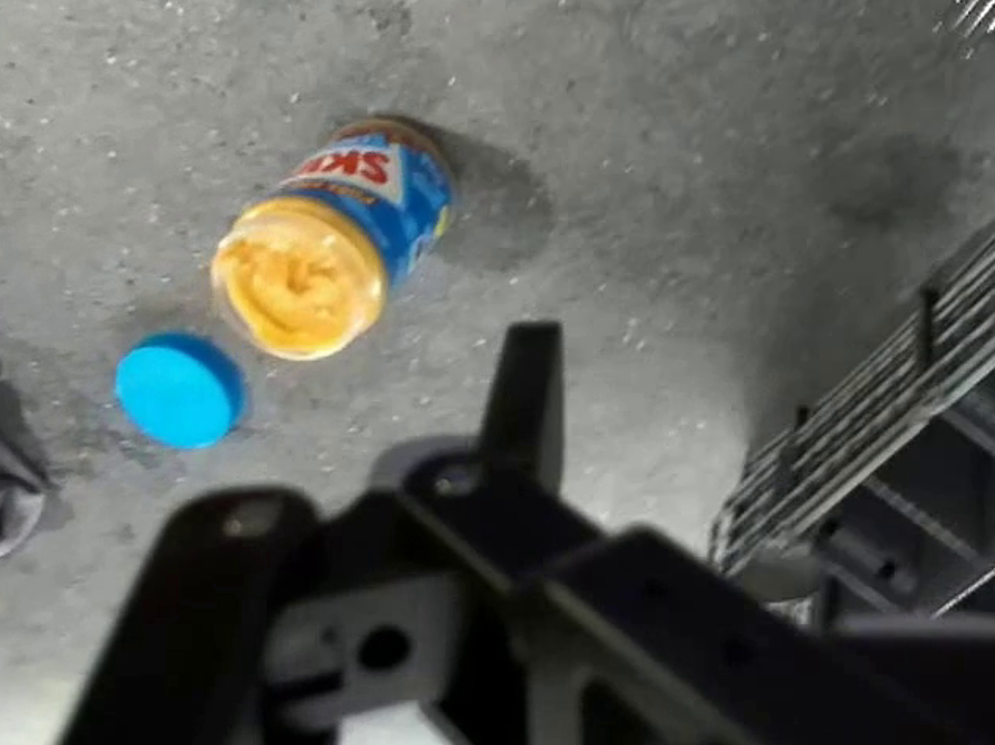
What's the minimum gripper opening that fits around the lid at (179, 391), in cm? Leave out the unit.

7.4

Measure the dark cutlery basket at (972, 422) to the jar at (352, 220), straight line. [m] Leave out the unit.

0.285

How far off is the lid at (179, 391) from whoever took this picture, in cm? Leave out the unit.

66.6

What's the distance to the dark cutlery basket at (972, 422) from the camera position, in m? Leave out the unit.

0.508

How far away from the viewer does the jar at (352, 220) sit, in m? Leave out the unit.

0.499

